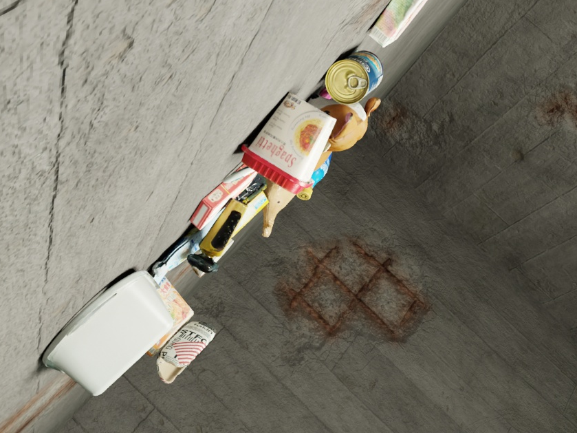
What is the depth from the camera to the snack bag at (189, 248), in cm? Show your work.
Edges: (152, 273), (220, 212)
Real size parallel to the image plane ~ 17.1 cm
Size in pixels = sqrt((220 - 152)**2 + (273 - 212)**2) = 91 px
Focal length ~ 630 px
Distance from the camera = focal length * real size / size in pixels = 630 * 17.1 / 91 = 118.4 cm
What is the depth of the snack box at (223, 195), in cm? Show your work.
Edges: (191, 224), (251, 168)
Real size parallel to the image plane ~ 14.2 cm
Size in pixels = sqrt((251 - 191)**2 + (224 - 168)**2) = 82 px
Distance from the camera = focal length * real size / size in pixels = 630 * 14.2 / 82 = 109.1 cm
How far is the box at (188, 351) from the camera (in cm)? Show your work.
Edges: (209, 326), (159, 378)
Real size parallel to the image plane ~ 14.2 cm
Size in pixels = sqrt((209 - 159)**2 + (378 - 326)**2) = 72 px
Distance from the camera = focal length * real size / size in pixels = 630 * 14.2 / 72 = 124.2 cm
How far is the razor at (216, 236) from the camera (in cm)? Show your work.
Edges: (246, 204), (195, 272)
Real size parallel to the image plane ~ 15.1 cm
Size in pixels = sqrt((246 - 195)**2 + (272 - 204)**2) = 85 px
Distance from the camera = focal length * real size / size in pixels = 630 * 15.1 / 85 = 111.9 cm
